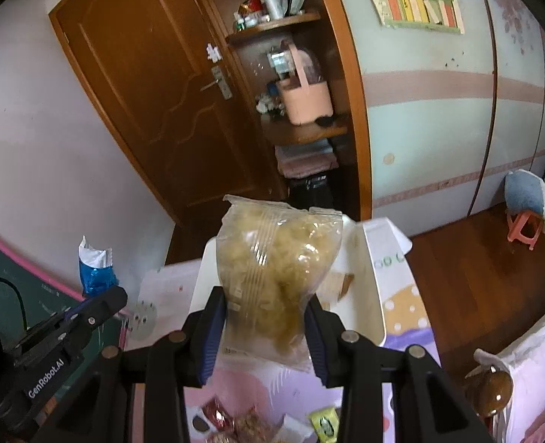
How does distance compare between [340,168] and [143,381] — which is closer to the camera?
[143,381]

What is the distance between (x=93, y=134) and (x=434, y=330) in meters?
2.085

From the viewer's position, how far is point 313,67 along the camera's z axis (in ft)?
2.282

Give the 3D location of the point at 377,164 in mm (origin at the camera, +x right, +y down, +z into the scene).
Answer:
(406, -221, 810)

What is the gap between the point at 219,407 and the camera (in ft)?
0.958

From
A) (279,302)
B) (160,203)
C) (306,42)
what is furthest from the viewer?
(160,203)

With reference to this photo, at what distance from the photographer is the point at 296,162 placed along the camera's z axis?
1090mm

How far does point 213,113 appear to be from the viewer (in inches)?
45.81

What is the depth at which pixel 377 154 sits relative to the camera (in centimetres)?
78.1

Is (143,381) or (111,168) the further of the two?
(111,168)

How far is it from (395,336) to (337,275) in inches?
6.34

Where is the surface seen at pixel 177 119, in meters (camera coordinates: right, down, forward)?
(-0.540, -0.597, 1.165)

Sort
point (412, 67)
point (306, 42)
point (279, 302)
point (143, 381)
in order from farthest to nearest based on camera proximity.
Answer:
point (306, 42)
point (412, 67)
point (279, 302)
point (143, 381)

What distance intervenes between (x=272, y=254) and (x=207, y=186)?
1.505 m

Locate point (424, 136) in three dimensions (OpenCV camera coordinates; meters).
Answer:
(0.599, -0.339, 0.726)

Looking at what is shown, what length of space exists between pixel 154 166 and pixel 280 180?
858mm

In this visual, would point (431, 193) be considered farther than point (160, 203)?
No

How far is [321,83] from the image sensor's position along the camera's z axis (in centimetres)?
72.8

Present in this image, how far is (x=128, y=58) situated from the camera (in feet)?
2.804

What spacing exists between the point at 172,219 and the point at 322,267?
1803 millimetres

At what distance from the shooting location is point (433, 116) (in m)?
0.662

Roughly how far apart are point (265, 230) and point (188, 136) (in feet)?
4.421

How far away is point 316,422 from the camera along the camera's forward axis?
0.798ft
